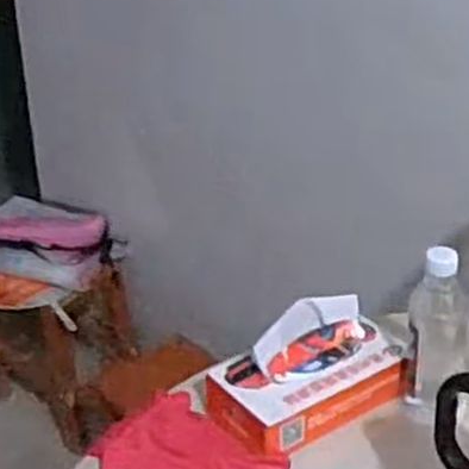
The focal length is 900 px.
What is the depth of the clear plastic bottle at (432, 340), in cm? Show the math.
Endpoints: (434, 246), (430, 415)
Physical span ≈ 17.2 cm
Apparent span = sqrt((434 - 430)^2 + (415 - 246)^2) = 169 px
Distance from the camera = focal length * physical span / apparent span = 900 * 17.2 / 169 = 91.6 cm
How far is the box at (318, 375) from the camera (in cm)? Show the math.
Endpoints: (234, 435), (377, 325)
Physical span ≈ 19.2 cm
Apparent span = sqrt((377 - 234)^2 + (435 - 325)^2) = 180 px
Distance from the camera = focal length * physical span / apparent span = 900 * 19.2 / 180 = 96.0 cm
